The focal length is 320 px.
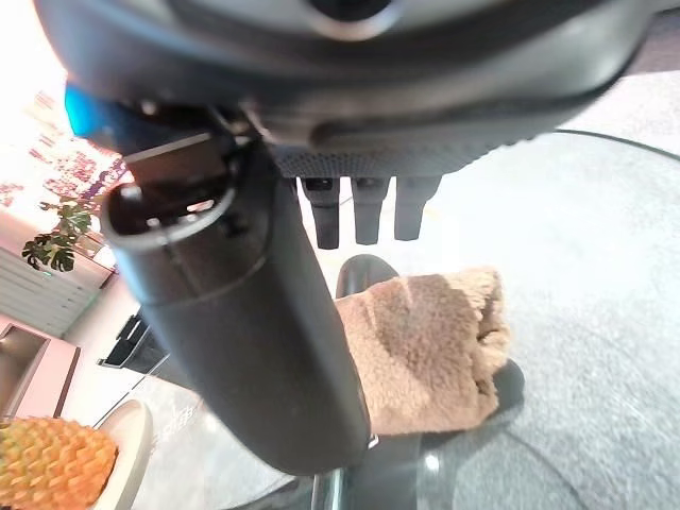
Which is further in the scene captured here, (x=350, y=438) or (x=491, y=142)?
(x=350, y=438)

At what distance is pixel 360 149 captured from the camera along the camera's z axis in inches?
2.62

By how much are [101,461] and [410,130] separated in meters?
0.51

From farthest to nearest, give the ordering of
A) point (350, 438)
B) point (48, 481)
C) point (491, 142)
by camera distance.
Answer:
point (48, 481) → point (350, 438) → point (491, 142)

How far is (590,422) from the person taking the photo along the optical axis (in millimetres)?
410

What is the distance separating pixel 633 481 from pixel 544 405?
117 millimetres

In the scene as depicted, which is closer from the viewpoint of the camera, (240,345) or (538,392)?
(240,345)

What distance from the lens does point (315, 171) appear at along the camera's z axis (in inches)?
3.09

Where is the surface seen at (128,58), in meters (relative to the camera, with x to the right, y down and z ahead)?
(-0.029, -0.029, 0.046)

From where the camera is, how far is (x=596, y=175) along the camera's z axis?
58.7 cm

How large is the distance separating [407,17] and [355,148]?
2.4 cm

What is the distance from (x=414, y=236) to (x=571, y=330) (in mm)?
493

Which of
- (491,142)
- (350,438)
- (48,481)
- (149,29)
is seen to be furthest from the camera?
(48,481)

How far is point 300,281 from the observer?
0.07 metres

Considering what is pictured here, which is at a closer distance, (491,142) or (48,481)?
(491,142)

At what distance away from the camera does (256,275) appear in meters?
0.07

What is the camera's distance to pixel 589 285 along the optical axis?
0.50m

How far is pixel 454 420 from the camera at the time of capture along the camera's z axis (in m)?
0.14

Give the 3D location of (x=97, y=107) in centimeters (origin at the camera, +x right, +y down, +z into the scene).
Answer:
(-3.8, -2.5, 5.1)

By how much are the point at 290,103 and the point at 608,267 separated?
0.61 m

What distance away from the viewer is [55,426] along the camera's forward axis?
1.261 ft

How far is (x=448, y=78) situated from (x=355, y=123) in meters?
0.02

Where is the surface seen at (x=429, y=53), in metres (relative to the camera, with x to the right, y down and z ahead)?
(0.014, -0.032, 0.049)
